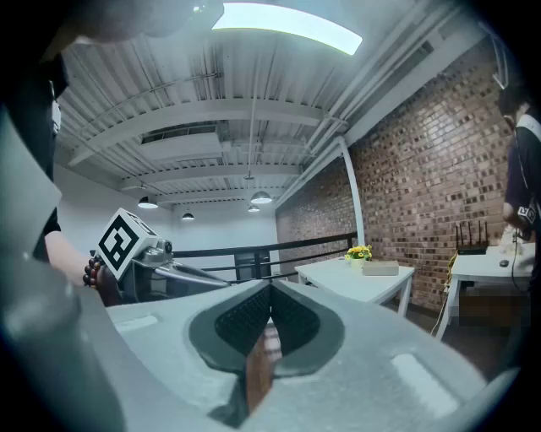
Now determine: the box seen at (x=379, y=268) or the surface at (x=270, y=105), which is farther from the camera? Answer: surface at (x=270, y=105)
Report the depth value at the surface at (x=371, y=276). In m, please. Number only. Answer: 0.68
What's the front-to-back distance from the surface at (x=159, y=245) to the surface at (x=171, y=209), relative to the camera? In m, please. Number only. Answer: 4.69
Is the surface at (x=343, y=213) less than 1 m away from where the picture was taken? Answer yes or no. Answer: No.
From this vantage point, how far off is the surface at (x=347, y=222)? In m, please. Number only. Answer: 2.04
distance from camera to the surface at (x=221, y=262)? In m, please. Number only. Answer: 5.31
